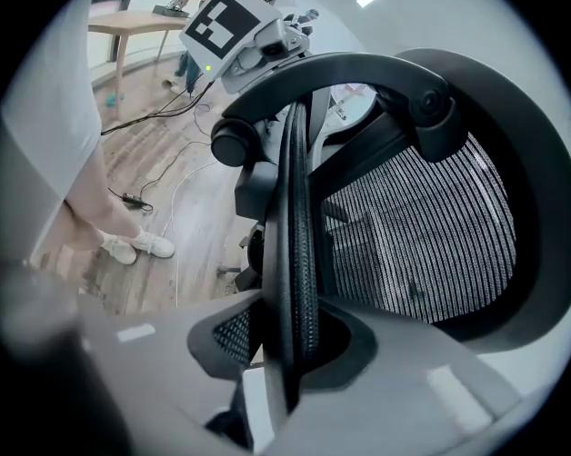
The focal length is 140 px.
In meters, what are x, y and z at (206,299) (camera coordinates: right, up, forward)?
(-0.538, -0.489, 0.809)

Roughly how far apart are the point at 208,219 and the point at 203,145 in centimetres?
74.6

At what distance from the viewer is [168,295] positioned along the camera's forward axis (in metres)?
0.655

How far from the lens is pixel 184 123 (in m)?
0.972

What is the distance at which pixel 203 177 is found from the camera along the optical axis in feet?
3.341

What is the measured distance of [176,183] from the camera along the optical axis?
85.8 cm

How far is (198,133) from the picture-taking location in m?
1.066

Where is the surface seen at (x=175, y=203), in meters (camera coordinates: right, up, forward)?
(-0.791, 0.176, 0.825)

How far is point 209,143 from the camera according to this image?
1.132 metres

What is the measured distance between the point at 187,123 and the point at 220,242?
1252mm

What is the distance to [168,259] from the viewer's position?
2.353 ft

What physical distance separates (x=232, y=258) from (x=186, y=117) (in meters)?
1.495

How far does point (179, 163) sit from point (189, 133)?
1.281 feet

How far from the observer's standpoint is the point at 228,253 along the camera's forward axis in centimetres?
101.2

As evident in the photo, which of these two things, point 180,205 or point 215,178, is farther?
point 215,178

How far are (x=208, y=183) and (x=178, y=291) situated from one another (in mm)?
852

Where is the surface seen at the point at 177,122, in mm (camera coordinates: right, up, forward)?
(-1053, 1022, 928)

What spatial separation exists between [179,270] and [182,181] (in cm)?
66.0

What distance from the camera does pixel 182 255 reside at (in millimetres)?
783

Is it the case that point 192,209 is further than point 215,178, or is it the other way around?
point 215,178
